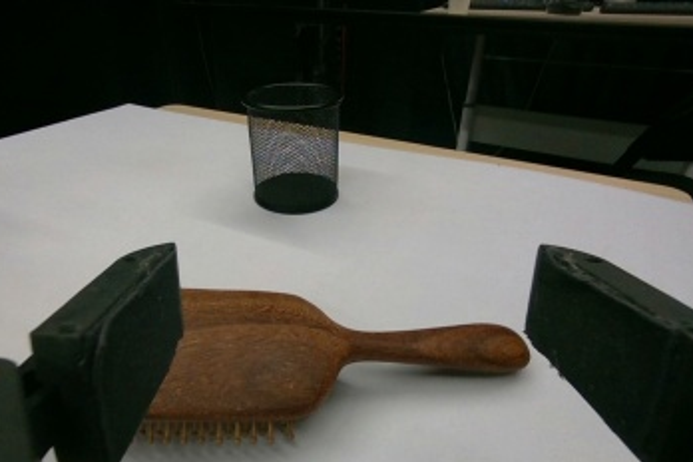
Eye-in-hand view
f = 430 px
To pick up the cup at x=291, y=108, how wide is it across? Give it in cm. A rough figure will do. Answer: 8
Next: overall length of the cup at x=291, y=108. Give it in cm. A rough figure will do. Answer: 13
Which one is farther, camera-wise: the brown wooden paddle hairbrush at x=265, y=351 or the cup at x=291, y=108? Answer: cup
